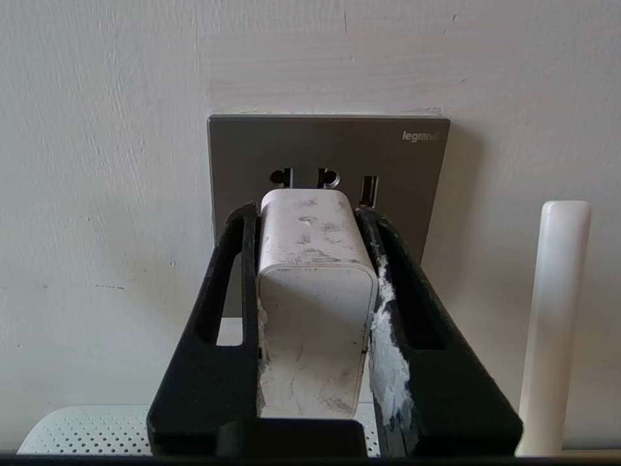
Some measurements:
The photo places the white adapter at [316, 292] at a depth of 9 centimeters.
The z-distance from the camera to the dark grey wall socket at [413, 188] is 16 centimeters.
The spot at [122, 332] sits 19 centimeters from the camera.
